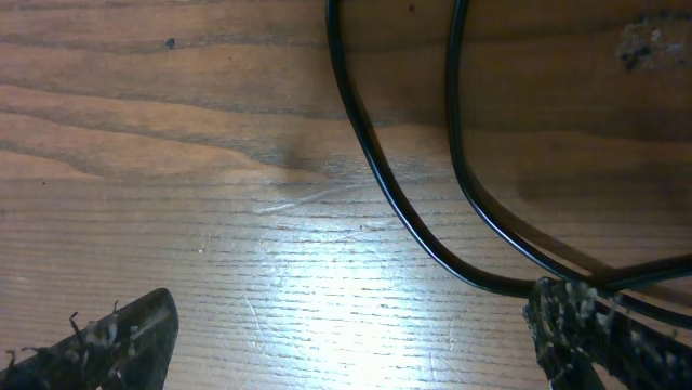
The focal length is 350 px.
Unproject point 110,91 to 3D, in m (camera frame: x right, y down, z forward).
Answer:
(-0.097, -0.043, 0.145)

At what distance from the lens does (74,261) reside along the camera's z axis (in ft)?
0.56

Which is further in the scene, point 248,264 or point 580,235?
point 248,264

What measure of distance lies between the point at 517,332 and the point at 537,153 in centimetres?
7.1

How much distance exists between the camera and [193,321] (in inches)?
6.50

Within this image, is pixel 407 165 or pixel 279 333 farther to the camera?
pixel 279 333

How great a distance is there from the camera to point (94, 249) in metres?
0.17

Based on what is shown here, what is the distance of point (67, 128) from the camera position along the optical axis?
0.15m

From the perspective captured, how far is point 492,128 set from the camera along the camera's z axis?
0.402 feet

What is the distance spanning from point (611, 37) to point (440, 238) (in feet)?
0.28

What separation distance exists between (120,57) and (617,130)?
187mm

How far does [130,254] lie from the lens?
163 mm

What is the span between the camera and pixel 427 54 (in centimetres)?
12.1

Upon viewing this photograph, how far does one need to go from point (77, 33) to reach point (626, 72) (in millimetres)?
204

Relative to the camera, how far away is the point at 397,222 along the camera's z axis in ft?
0.45

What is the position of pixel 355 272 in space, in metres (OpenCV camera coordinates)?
(0.005, 0.032, 0.145)
